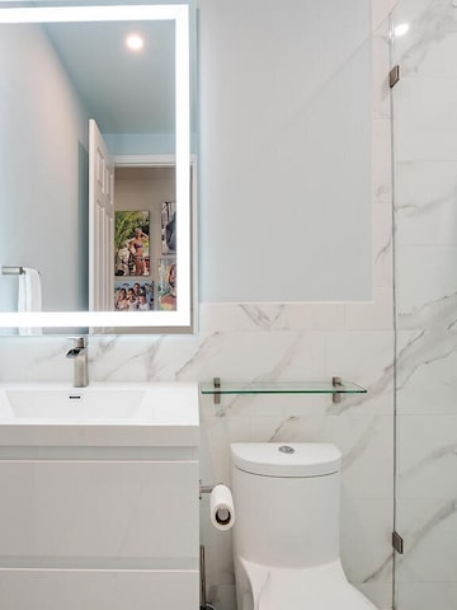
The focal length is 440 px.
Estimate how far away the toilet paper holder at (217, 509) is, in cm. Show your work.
Opposite edges: (216, 484), (224, 530)
Actual size ≈ 11.6 cm
Size in pixels = √((224 - 216)² + (530 - 484)²) = 47 px
Depth = focal length · actual size / size in pixels = 440 · 11.6 / 47 = 108.6 cm
